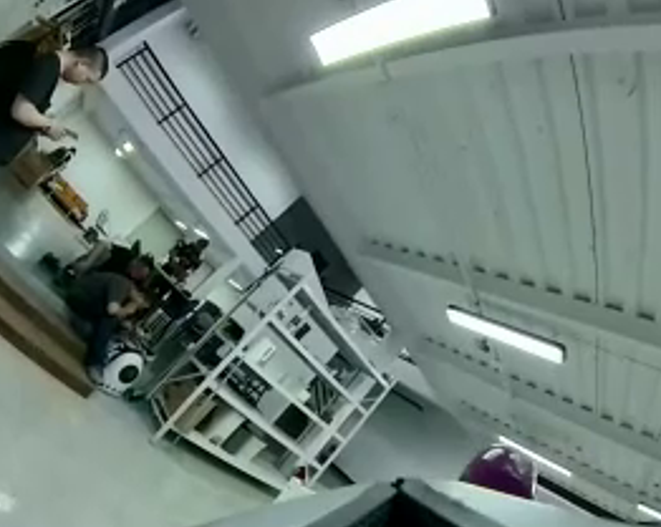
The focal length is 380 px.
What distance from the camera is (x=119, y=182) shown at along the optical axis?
4783mm

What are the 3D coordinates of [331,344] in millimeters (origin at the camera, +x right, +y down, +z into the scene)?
(3, 972, 4569)

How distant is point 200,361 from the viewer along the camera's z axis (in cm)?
370.5

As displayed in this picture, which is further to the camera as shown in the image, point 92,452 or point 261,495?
point 261,495

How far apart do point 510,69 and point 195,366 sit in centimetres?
369.2

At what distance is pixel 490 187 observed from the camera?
2628mm

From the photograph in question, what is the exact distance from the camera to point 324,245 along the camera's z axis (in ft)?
18.167

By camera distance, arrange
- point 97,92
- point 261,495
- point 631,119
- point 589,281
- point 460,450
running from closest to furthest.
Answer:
point 631,119 < point 589,281 < point 261,495 < point 97,92 < point 460,450

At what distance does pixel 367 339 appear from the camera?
17.073ft

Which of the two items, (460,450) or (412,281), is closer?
(412,281)

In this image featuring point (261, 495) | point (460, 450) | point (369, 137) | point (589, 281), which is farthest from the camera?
point (460, 450)

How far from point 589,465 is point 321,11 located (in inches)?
245.28

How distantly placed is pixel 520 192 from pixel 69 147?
5131 mm

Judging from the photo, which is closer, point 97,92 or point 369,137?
point 369,137

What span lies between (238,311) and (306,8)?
289.0cm

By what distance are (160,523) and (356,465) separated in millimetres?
3661

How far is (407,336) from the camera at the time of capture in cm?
544.4

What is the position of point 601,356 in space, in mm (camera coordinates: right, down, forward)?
(2388, 808, 2805)

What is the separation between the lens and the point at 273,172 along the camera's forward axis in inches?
203.22

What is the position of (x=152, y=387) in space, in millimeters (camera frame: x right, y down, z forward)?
(-1856, 1228, 3743)

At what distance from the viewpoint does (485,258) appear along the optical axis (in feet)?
10.677

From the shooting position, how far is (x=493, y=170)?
249.5cm

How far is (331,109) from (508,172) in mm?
1702
